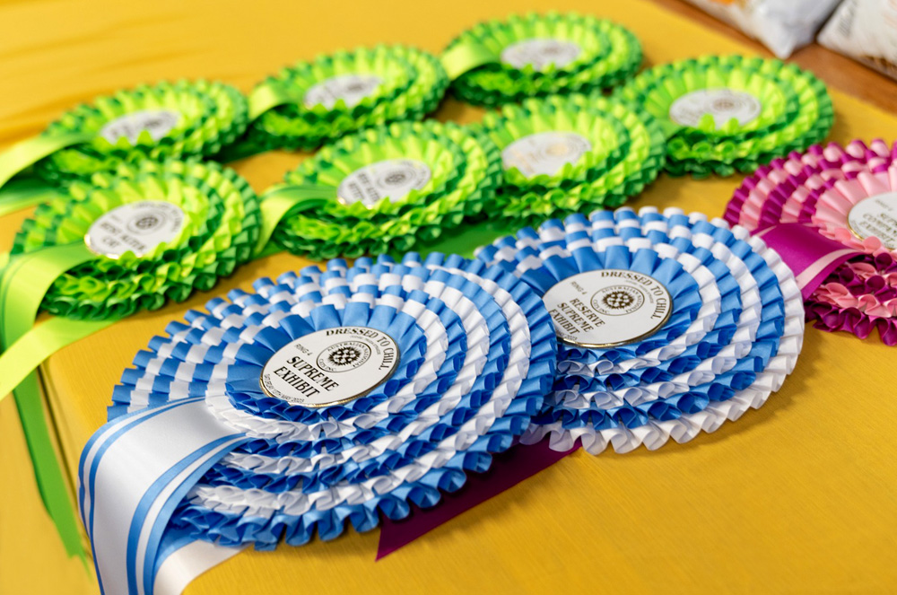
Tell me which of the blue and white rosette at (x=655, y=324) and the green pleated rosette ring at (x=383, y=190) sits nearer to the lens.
blue and white rosette
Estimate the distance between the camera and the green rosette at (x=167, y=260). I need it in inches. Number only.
30.0
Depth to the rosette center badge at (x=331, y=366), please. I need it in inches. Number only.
24.5
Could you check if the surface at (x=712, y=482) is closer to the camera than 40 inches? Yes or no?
Yes
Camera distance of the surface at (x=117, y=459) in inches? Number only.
23.9
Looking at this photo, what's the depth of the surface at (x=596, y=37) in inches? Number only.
38.7
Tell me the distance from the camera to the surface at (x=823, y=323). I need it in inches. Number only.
26.8
